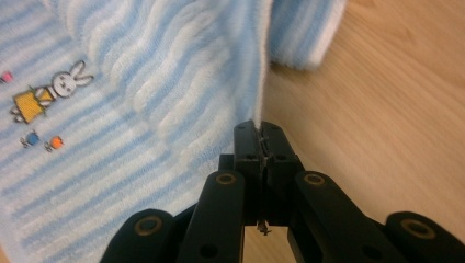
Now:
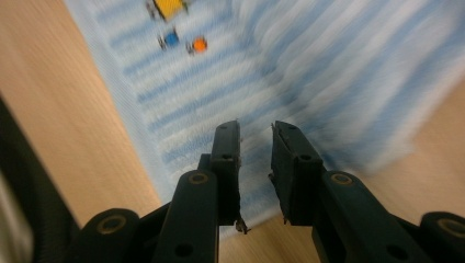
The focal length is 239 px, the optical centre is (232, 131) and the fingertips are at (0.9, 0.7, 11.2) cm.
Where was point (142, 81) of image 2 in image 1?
[5, 177]
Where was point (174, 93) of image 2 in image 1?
[34, 185]
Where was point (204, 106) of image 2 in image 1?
[57, 195]
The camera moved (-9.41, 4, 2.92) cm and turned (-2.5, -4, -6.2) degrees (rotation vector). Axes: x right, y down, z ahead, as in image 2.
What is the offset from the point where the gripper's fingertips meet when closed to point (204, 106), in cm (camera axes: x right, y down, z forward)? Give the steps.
Match in image 1: (57, 195)
Lens distortion: small
Corrected for the turn = (57, 195) rotated by (2.5, 4, 6.2) degrees = (78, 164)
Shift in x = 78 - 204 = -126 px
Pixels from centre = 78 - 232 = -154 px
Depth = (focal length * move right - pixels from centre * move ahead) / shift = (239 * (-9.41) - (-154) * 2.92) / (-126) = (-2248.99 - (-449.68)) / (-126) = -1799.31 / (-126) = 14.3 cm
Right of the camera = (x - centre x) * depth / focal length = (204 - 232) * 14.3 / 239 = -1.7 cm
Down from the camera = (y - centre y) * depth / focal length = (106 - 131) * 14.3 / 239 = -1.5 cm
From the fingertips = (right, down, depth) - fingertips = (-1.7, -1.5, 14.3) - (0.9, 0.7, 11.2) = (-2.6, -2.2, 3.1) cm
Would the fingertips close on that exact spot? no
